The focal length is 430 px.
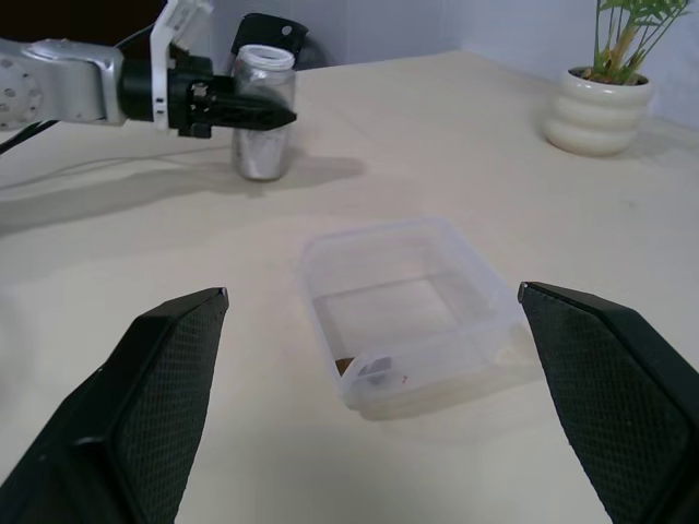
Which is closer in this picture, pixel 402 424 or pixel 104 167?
pixel 402 424

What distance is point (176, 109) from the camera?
33.0 cm

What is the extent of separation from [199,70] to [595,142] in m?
0.404

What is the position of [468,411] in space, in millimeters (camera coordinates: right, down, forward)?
(63, 78, 219)

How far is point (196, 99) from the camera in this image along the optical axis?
33.0 centimetres

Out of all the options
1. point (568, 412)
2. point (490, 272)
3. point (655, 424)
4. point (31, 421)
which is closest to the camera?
point (655, 424)

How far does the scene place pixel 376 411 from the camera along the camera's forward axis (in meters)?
0.219

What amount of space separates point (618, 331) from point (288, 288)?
234 mm

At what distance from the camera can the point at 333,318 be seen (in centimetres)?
26.9

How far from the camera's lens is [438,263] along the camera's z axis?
1.018ft

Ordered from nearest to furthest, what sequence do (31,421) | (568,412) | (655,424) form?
1. (655,424)
2. (568,412)
3. (31,421)

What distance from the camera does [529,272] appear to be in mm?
305

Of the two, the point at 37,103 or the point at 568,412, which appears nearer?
the point at 568,412

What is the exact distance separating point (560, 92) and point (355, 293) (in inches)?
13.93

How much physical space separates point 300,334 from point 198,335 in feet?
0.578

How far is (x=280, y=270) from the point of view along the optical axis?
0.304 m

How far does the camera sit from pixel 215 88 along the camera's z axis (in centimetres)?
33.9

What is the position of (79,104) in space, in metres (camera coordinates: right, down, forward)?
(-0.197, -0.114, 0.315)

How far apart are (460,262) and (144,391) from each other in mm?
273

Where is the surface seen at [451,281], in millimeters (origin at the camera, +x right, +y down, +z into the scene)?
(73, 15, 296)

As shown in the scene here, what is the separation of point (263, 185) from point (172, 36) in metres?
0.140

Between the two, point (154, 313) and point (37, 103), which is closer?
point (154, 313)

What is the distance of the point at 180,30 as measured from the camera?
0.312m
